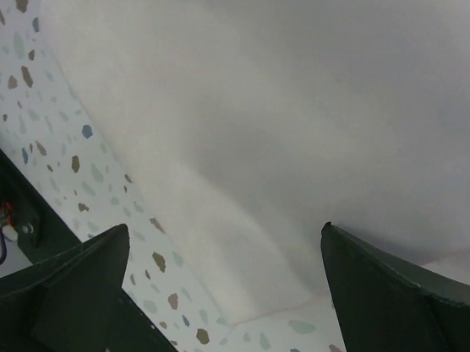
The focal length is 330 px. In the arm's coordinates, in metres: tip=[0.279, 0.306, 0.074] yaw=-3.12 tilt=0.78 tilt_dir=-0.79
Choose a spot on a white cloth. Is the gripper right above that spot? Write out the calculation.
White cloth: at (268, 112)
Spot straight below the gripper: (266, 206)
Gap right in the picture ≈ 0.000 m
Gap up in the picture ≈ 0.050 m
Picture right, in the arm's axes = (cos(yaw), sin(yaw)) = (cos(-3.12), sin(-3.12)) = (-1.000, -0.022)
Picture up, in the arm's axes = (-sin(yaw), cos(yaw)) = (0.022, -1.000)
Move = gap right · picture right + gap up · picture up = 0.000 · (-1.000, -0.022) + 0.050 · (0.022, -1.000) = (0.001, -0.050) m
Target = tip + move = (0.279, 0.306) + (0.001, -0.050) = (0.280, 0.256) m
Length of the move = √(0.001² + (-0.050)²) = 0.050 m
Lined up (within 0.02 m)? 0.050 ≥ 0.02, so no
